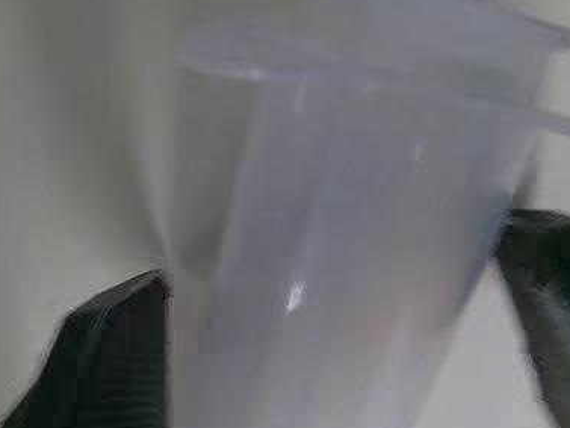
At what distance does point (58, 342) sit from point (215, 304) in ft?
0.10

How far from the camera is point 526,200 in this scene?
95 millimetres

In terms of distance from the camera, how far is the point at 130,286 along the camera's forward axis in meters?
0.09

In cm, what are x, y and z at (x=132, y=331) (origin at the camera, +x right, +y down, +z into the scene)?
(-2.2, 1.7, 8.4)

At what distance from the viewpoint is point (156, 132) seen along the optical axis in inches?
4.07

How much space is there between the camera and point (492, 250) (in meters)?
0.09

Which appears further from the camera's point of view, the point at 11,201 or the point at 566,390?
the point at 11,201

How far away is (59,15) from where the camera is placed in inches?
3.87

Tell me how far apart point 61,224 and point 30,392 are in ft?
0.14

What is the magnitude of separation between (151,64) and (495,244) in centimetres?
6.3

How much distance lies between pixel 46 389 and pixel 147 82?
0.05 m

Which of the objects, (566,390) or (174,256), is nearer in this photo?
(566,390)

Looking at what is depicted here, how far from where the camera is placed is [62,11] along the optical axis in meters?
0.10

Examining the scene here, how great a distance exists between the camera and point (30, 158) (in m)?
0.10

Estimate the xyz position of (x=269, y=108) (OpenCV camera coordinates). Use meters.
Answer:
(-0.002, -0.015, 0.086)

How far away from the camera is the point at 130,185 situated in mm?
106

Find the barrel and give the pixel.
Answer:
[345, 324]
